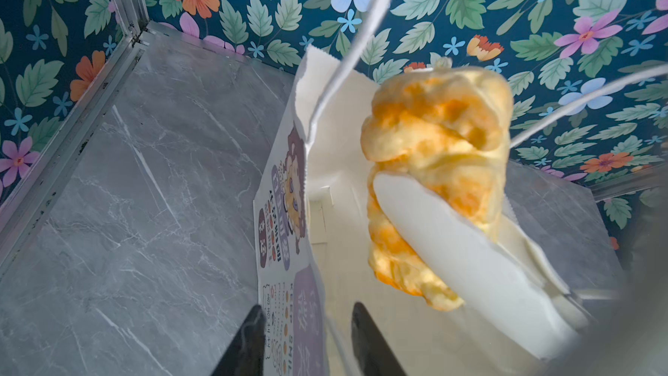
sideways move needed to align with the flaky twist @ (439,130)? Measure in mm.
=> 50 right
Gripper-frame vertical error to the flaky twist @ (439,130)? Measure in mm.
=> 59 up
